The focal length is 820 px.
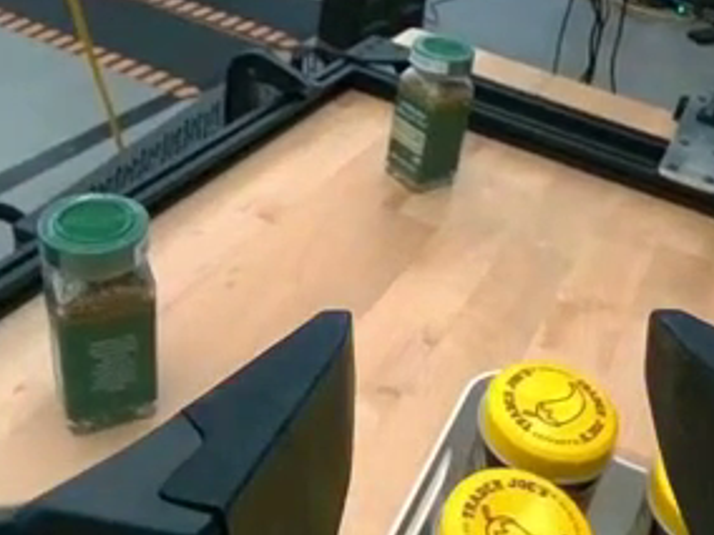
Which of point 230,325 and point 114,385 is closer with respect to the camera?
point 114,385

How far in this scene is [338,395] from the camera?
0.094 metres

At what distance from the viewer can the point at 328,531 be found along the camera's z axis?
9.2cm

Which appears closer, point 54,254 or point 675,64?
point 54,254

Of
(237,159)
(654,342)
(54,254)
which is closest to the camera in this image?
(654,342)

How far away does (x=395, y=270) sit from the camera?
0.526 metres

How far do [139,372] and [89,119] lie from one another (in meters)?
2.021

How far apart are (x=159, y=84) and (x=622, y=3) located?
1.725 m

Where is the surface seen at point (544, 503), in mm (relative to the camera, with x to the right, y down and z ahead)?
(58, 73, 252)

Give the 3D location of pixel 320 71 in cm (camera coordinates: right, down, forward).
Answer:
(-3.1, -17.1, 70.6)

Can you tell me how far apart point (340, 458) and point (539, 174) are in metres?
0.578

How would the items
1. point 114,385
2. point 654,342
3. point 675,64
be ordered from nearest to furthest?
1. point 654,342
2. point 114,385
3. point 675,64

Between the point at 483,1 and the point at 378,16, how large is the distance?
2.866ft

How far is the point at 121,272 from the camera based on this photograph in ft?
1.150

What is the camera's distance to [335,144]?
0.643 meters

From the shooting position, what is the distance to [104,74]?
8.103 feet

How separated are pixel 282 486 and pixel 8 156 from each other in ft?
7.171

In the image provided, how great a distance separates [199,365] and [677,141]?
1.509 ft

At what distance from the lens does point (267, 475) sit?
70 mm

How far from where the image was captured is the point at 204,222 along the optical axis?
1.781 ft

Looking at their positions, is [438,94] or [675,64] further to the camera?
[675,64]

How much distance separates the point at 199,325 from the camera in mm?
465

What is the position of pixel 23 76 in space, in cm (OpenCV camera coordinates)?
(-96.3, -55.8, 241.1)
